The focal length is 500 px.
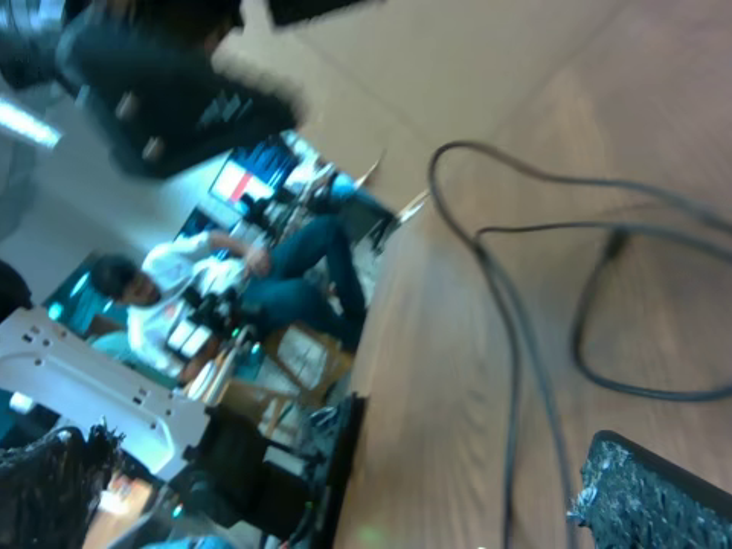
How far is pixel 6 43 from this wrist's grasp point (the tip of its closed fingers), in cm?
25.4

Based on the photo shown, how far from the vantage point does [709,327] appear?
0.284m

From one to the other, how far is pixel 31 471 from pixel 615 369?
325 mm

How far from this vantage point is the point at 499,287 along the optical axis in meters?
0.491

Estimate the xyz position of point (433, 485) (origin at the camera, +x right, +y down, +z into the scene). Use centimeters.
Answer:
(5.4, 16.9, 39.8)

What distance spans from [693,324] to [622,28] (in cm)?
46.5

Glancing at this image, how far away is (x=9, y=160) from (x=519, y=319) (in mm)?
3979

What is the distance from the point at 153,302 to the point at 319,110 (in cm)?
93.3

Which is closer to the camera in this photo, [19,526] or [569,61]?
[19,526]

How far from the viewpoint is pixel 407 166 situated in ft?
2.816

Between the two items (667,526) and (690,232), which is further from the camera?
(690,232)

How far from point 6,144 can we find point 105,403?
380.3 centimetres

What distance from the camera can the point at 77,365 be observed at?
1.366 ft

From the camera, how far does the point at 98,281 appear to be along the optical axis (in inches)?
53.38

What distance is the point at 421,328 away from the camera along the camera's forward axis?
57.8cm

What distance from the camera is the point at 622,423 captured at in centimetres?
29.3

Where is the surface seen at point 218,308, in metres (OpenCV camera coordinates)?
(-0.478, 0.111, 1.591)

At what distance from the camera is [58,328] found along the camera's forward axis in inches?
16.71

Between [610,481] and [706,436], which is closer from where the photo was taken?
[610,481]

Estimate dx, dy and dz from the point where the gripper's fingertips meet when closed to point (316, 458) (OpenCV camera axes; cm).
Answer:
(-5.1, 16.6, 44.4)

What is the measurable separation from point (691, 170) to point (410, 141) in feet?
1.676

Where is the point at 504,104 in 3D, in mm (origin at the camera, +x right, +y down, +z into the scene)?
(211, -261, 763)

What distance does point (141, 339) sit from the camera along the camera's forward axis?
59.18 inches

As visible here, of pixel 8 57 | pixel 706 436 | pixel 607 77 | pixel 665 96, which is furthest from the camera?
pixel 607 77

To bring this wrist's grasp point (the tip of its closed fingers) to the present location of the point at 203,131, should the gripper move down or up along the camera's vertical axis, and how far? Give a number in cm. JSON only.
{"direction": "up", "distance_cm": 8.4}

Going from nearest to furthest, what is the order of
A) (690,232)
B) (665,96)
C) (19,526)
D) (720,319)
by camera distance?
(19,526) → (720,319) → (690,232) → (665,96)

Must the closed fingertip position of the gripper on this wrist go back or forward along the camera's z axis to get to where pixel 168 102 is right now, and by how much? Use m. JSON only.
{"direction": "forward", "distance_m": 0.070}
